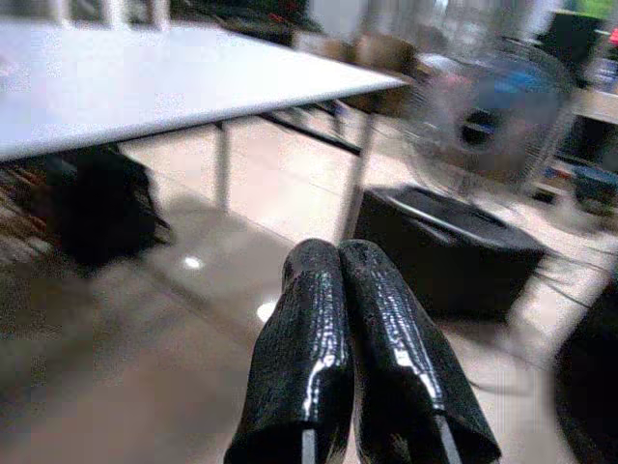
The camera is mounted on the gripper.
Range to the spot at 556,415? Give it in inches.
About 36.3 in from the camera.
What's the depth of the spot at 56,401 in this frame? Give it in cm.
82.6 cm or so.
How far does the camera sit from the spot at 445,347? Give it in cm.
The spot at 445,347 sits about 6.5 cm away.
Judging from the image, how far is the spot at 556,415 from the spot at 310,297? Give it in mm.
My estimate is 1124 mm.
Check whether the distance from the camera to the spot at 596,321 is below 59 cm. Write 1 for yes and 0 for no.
0
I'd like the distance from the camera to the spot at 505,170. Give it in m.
It's about 1.012 m away.
